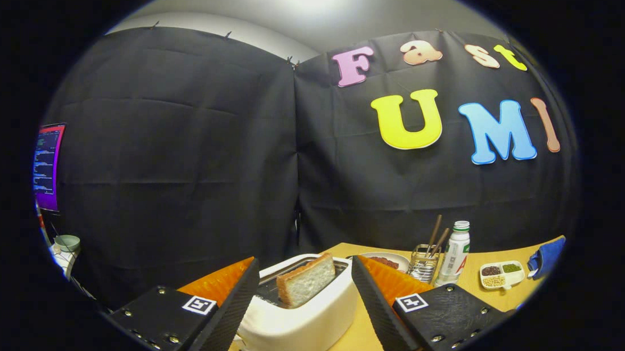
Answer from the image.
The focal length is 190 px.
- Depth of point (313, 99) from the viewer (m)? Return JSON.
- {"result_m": 1.055}
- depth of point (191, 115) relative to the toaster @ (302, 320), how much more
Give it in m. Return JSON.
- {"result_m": 0.522}
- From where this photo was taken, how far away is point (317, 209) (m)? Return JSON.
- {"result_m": 0.954}
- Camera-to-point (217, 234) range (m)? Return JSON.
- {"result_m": 0.656}
